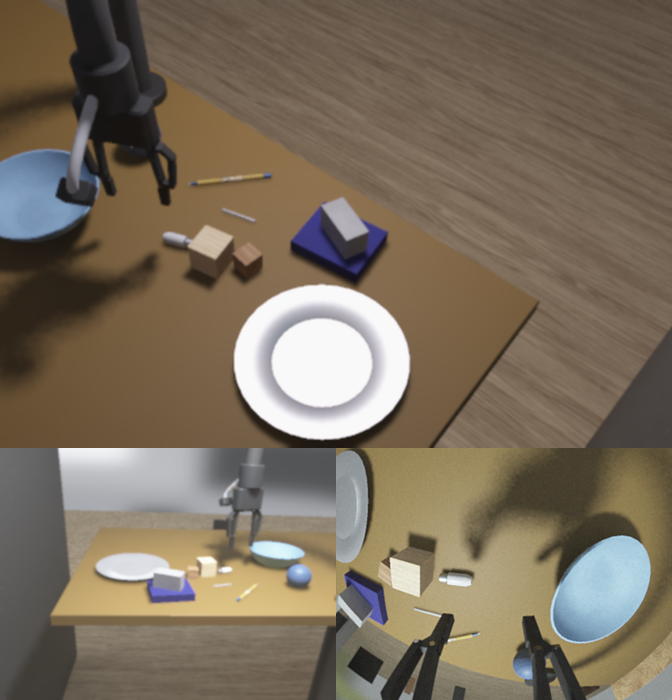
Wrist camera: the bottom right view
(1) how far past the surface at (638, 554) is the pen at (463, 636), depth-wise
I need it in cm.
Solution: Depth difference is 10.7 cm.
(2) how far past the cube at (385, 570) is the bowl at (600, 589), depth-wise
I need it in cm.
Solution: Depth difference is 4.5 cm.
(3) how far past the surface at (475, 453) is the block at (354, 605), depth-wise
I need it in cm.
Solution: Depth difference is 4.3 cm.
